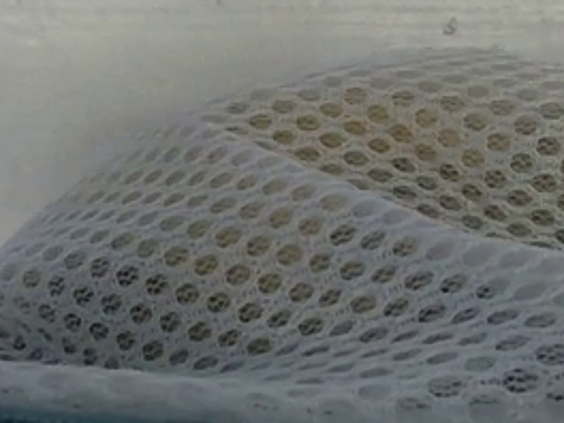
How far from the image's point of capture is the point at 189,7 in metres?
0.159

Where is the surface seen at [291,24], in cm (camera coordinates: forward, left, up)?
(15.9, -0.2, 3.6)

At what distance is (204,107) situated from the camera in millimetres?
160

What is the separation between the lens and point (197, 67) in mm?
161

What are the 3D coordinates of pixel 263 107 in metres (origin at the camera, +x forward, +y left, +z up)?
(0.153, 0.003, 0.019)

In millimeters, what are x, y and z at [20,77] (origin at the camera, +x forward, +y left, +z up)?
(162, 50, 26)

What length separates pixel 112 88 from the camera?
6.38 inches

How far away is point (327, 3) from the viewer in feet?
0.517

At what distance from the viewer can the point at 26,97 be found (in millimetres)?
163

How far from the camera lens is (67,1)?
0.160 m

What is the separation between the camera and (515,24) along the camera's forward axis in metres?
0.157

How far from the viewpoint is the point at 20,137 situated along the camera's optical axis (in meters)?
0.165
